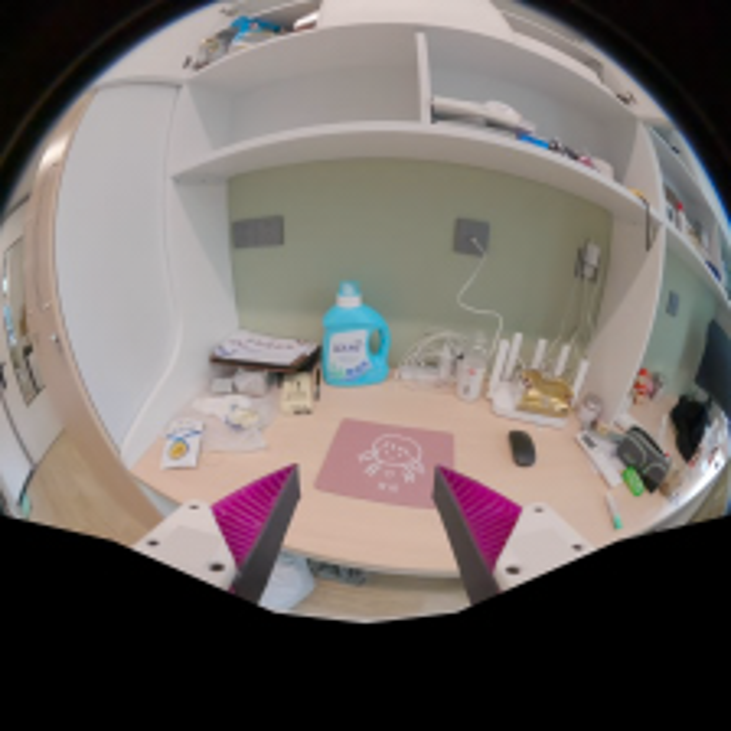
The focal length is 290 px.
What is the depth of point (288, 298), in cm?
82.6
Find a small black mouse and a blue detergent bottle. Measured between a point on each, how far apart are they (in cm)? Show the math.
Small black mouse: at (523, 451), depth ~ 53.1 cm
Blue detergent bottle: at (347, 360), depth ~ 74.0 cm
Difference in the image plane ~ 43.8 cm
Depth difference = 74.0 - 53.1 = 20.9 cm
Straight-line distance = sqrt(difference in the image plane**2 + depth difference**2) = sqrt(43.8**2 + 20.9**2) = 48.5 cm
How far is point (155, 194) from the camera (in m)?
0.410
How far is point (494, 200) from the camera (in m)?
0.589
